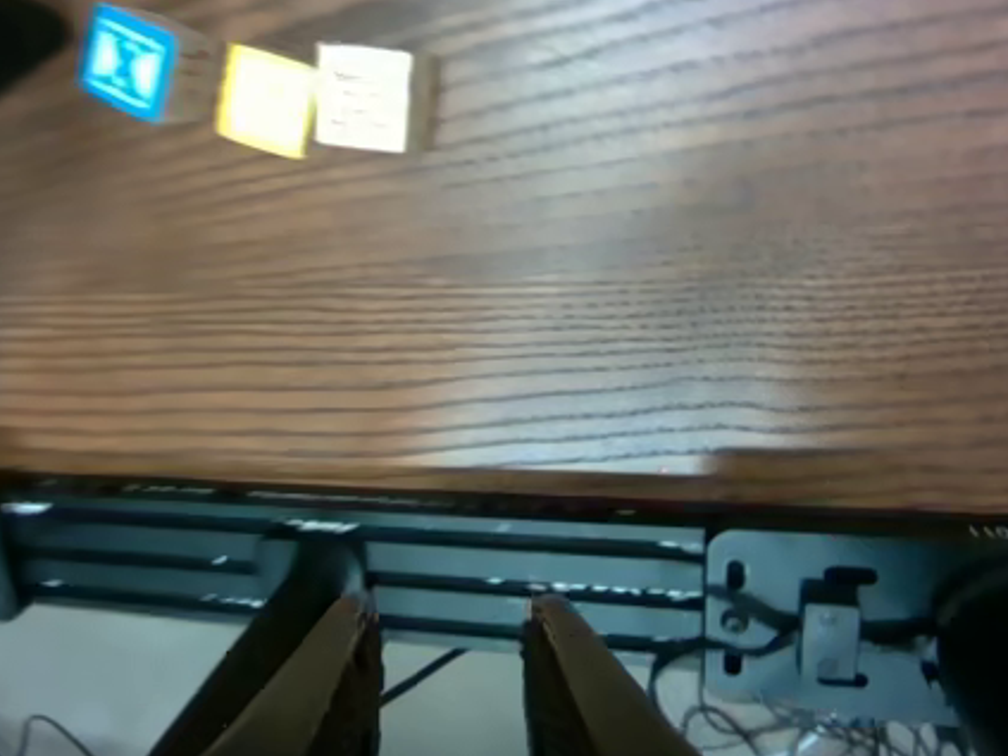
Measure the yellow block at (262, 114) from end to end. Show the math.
Actual span ≈ 2.9 cm
Endpoints: (255, 147), (276, 57)
Apparent span = √((276 − 255)² + (147 − 57)²) = 92 px
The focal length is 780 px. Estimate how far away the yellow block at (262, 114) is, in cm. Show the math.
Distance = focal length × actual span ÷ apparent span = 780 × 2.9 ÷ 92 = 24.6 cm
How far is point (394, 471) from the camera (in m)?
0.31
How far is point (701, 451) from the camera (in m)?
0.28
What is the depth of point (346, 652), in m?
0.08
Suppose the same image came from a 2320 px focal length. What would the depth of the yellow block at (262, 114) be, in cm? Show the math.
Distance = focal length × actual span ÷ apparent span = 2320 × 2.9 ÷ 92 = 73.1 cm
